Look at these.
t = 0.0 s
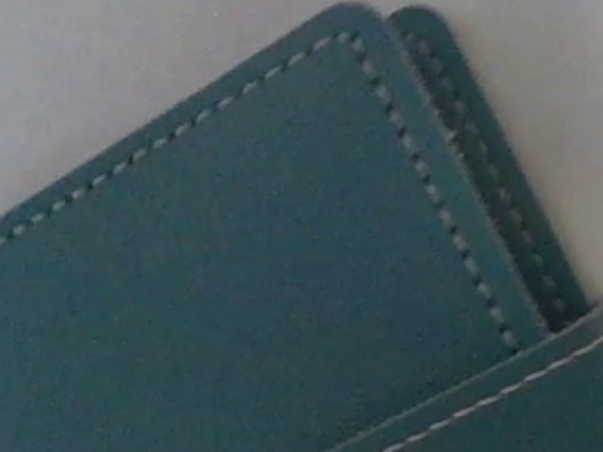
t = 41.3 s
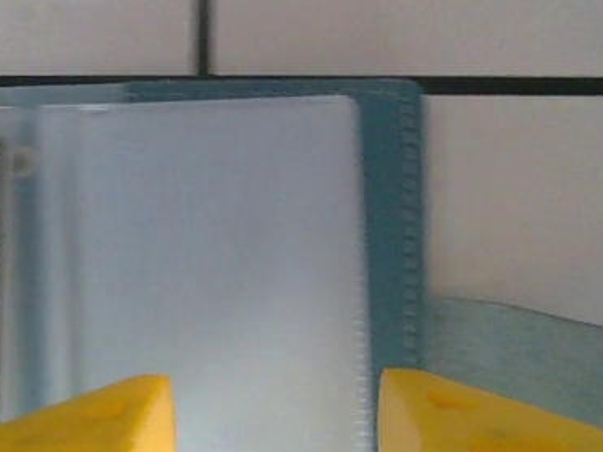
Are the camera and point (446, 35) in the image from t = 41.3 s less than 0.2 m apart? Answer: yes
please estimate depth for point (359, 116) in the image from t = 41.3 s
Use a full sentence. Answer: The scene depth at point (359, 116) in the image from t = 41.3 s is 0.121 m.
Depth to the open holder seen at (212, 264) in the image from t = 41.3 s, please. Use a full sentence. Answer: The distance between the lens and the open holder seen at (212, 264) in the image from t = 41.3 s is 0.124 m.
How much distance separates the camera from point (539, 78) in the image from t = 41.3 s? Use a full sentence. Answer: The estimated depth of point (539, 78) in the image from t = 41.3 s from the camera is 0.128 m.
